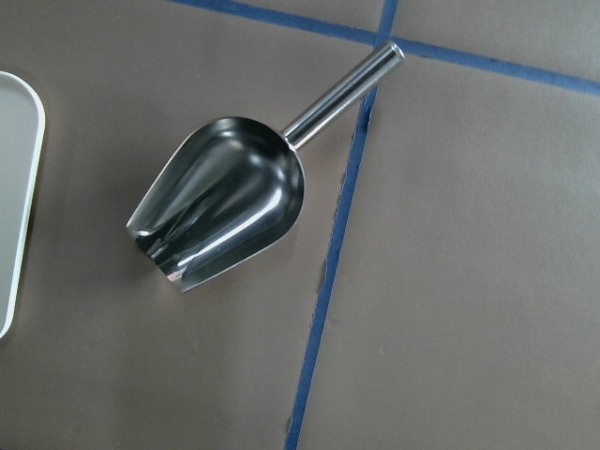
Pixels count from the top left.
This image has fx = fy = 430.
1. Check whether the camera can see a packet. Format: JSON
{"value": false}
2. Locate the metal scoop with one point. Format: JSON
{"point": [220, 202]}
